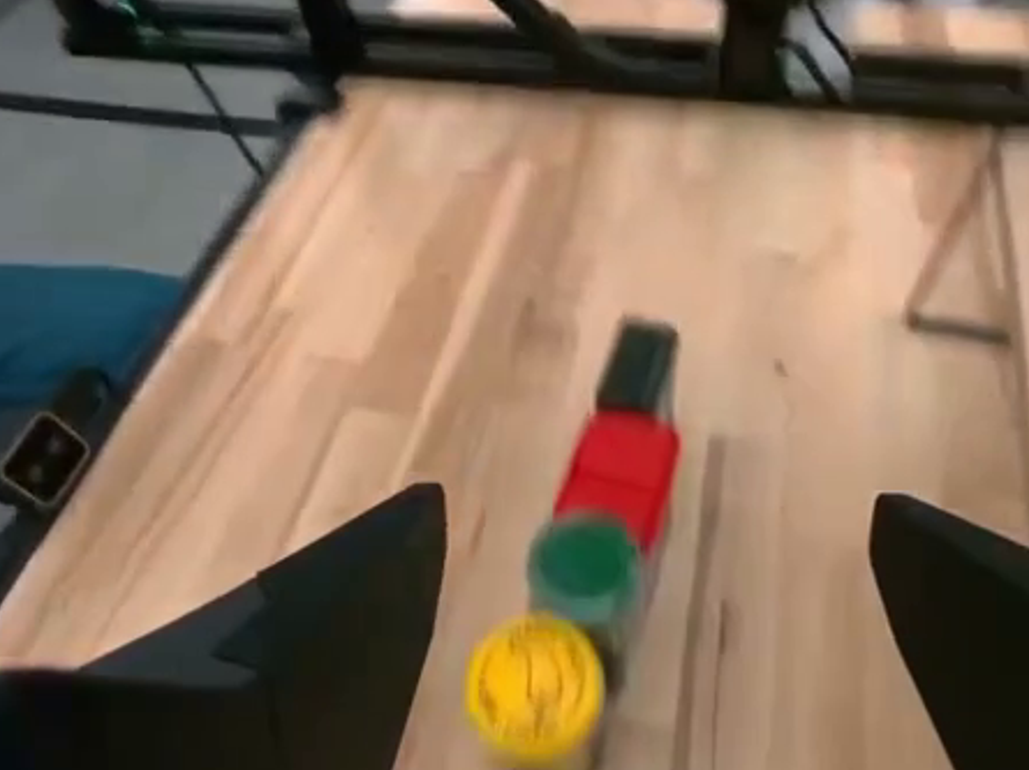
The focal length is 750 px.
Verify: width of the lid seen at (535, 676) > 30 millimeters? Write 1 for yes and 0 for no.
1
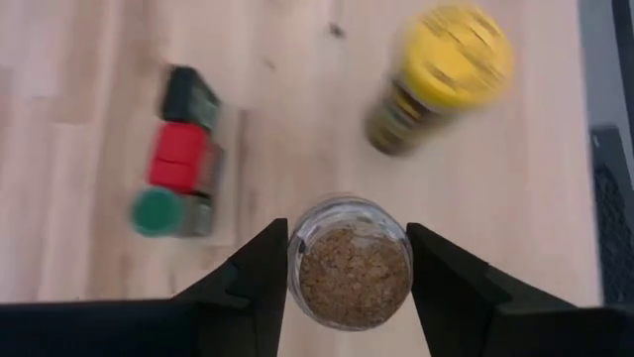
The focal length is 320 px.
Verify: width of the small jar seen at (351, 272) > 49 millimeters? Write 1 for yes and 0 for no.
0
